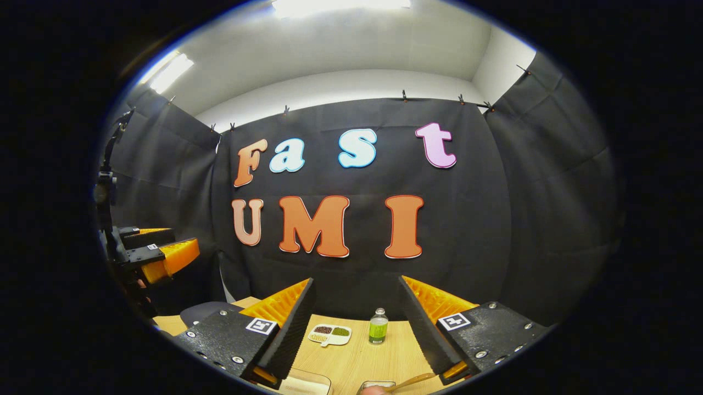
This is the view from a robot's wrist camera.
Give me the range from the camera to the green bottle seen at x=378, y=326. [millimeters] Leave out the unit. 423
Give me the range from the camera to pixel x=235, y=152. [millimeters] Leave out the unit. 939
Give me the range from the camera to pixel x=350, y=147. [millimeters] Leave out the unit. 817
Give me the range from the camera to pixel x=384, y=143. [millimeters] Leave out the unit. 793
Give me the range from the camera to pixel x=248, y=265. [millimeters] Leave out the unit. 837
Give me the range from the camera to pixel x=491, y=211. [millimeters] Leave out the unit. 630
